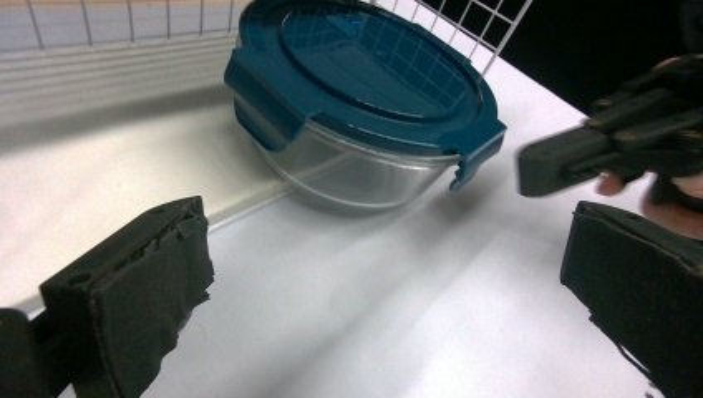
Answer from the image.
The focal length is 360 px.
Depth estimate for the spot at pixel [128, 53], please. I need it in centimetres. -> The camera is 24.0 cm from the spot at pixel [128, 53].
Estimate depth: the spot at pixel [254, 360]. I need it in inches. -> Somewhere near 6.1 in.
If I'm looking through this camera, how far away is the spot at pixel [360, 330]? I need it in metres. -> Roughly 0.179 m from the viewpoint.
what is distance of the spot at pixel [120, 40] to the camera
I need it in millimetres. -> Maybe 245 mm.
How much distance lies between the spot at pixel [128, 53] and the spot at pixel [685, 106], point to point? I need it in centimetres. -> I'd say 32.8 cm.
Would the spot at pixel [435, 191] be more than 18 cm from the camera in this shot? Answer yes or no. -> Yes
